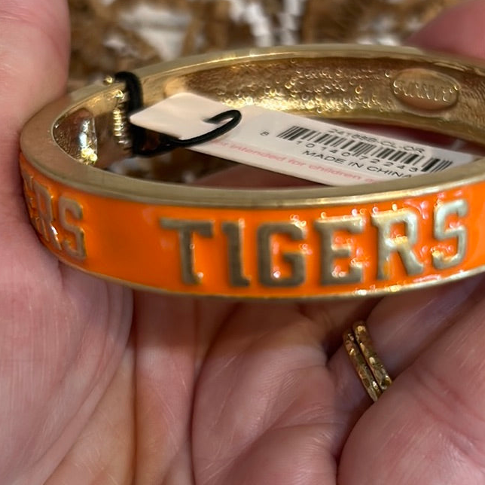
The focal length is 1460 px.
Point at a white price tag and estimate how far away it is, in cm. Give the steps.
Position in the image: (297, 141)
Edge pixels: (131, 115), (476, 157)
Apparent size = sqrt((476 - 131)^2 + (157 - 115)^2) = 348 px
True size: about 4.5 cm
Depth = focal length * true size / apparent size = 1460 * 4.5 / 348 = 18.9 cm
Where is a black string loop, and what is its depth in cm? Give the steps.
Position in the image: (161, 139)
Edge pixels: (126, 111), (224, 134)
Apparent size = sqrt((224 - 126)^2 + (134 - 111)^2) = 101 px
True size: about 1.4 cm
Depth = focal length * true size / apparent size = 1460 * 1.4 / 101 = 20.2 cm
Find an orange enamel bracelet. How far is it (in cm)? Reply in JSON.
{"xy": [306, 216], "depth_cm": 15.7}
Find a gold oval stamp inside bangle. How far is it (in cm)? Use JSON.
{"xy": [425, 89], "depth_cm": 20.9}
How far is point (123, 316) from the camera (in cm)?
19.2
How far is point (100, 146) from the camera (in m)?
0.200
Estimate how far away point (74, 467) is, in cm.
18.4
